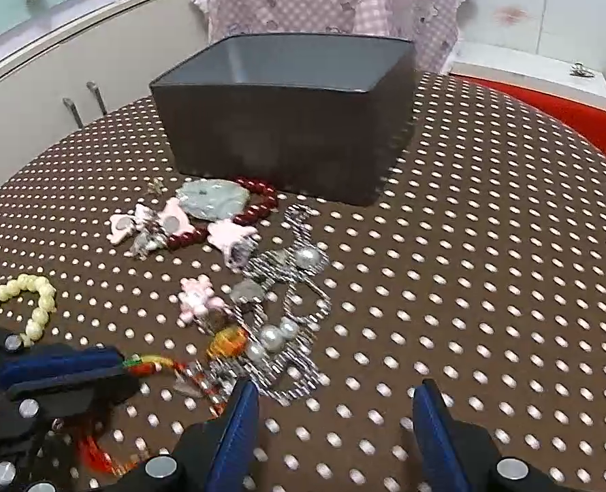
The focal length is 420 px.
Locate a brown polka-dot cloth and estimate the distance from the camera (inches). (506,263), 7.3 in
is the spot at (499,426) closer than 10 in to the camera Yes.
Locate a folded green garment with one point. No folded green garment in view.
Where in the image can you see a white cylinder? Not in view.
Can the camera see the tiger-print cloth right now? No.
